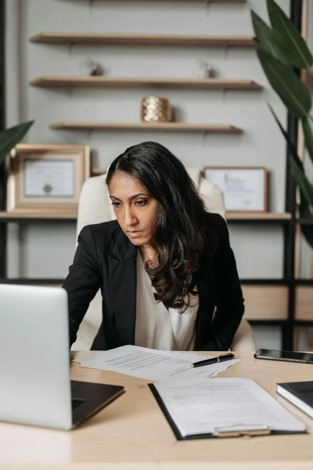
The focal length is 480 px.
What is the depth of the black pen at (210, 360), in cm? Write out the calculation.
Edge pixels: (191, 366), (234, 355)
Actual size across the view ≈ 10.0 cm
Size in pixels = √((234 - 191)² + (366 - 355)²) = 44 px
Distance = focal length × actual size / size in pixels = 480 × 10.0 / 44 = 109.1 cm
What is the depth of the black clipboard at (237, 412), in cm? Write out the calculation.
Edge pixels: (149, 384), (305, 431)
Actual size across the view ≈ 23.8 cm
Size in pixels = √((305 - 149)² + (431 - 384)²) = 163 px
Distance = focal length × actual size / size in pixels = 480 × 23.8 / 163 = 70.1 cm
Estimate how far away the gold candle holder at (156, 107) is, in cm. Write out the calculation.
Edge pixels: (141, 110), (172, 110)
Actual size across the view ≈ 17.0 cm
Size in pixels = 172 - 141 = 31 px
Distance = focal length × actual size / size in pixels = 480 × 17.0 / 31 = 263.2 cm
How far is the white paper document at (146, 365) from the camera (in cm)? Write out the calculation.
Edge pixels: (76, 358), (218, 374)
Actual size across the view ≈ 31.8 cm
Size in pixels = √((218 - 76)² + (374 - 358)²) = 143 px
Distance = focal length × actual size / size in pixels = 480 × 31.8 / 143 = 106.7 cm
